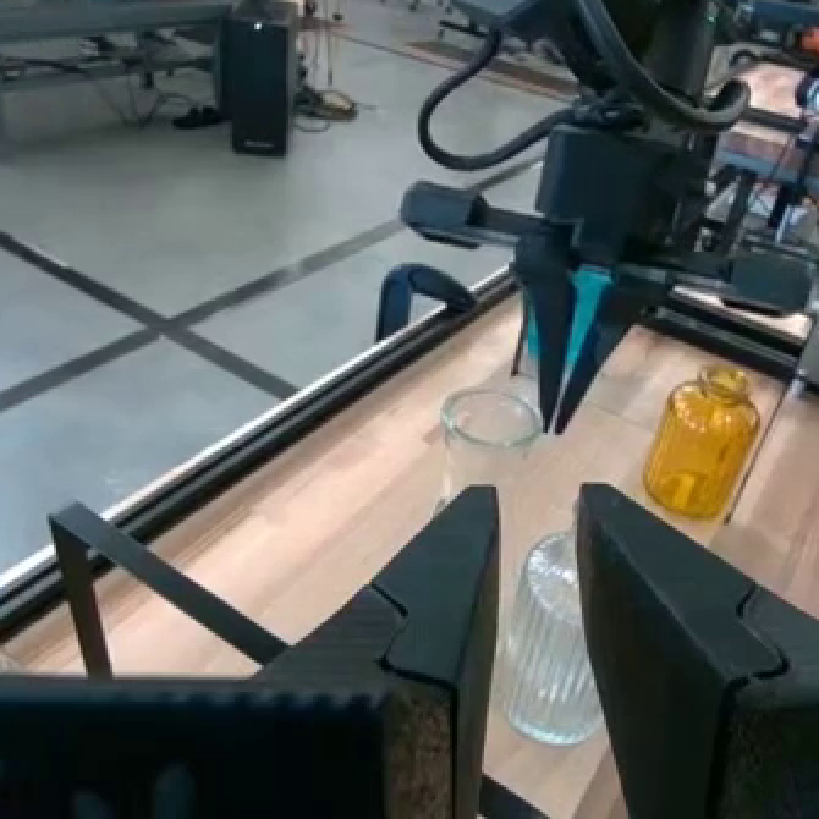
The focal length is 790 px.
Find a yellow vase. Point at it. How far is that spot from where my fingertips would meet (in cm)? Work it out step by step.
Where the fingertips would meet: pixel (547, 523), depth ≈ 11.0 cm
Yellow vase: pixel (710, 419), depth ≈ 50.5 cm
Forward = object depth − fingertip depth = 50.5 − 11.0 = 39.5 cm
Right of the fingertips ≈ 14.0 cm
Down from the fingertips ≈ 0.3 cm
Total distance = √(forward² + right² + down²) = √(39.5² + 14.0² + 0.3²) = 41.9 cm
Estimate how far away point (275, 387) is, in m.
2.151
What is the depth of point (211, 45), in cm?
400.6
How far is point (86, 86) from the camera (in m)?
3.895
